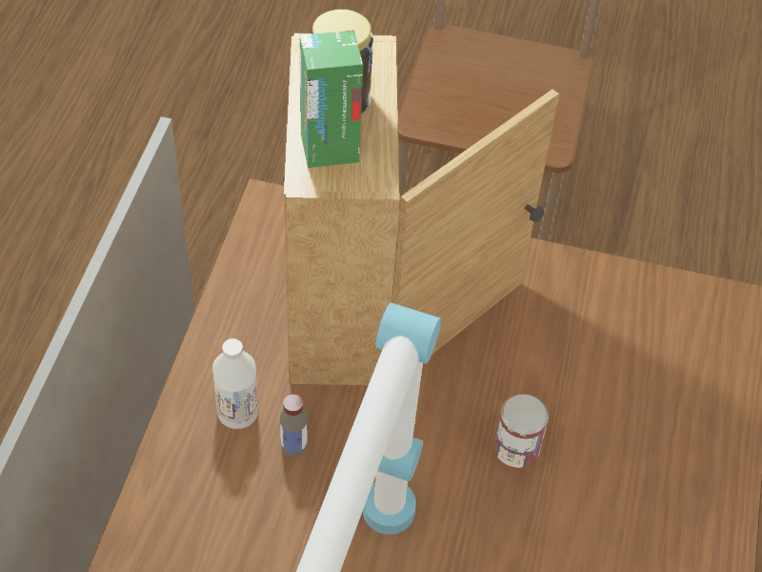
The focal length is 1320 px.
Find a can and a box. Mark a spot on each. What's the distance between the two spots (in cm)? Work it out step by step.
Can: at (520, 430), depth ≈ 202.1 cm
Box: at (330, 97), depth ≈ 175.2 cm
Difference in the image plane ≈ 54.7 cm
Depth difference = 202.1 - 175.2 = 26.9 cm
Straight-line distance = √(difference in the image plane² + depth difference²) = √(54.7² + 26.9²) = 61.0 cm
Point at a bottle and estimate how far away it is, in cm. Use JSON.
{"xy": [293, 426], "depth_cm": 203.2}
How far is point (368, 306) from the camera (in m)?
2.018
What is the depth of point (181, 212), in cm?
259.7
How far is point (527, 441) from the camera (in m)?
2.040
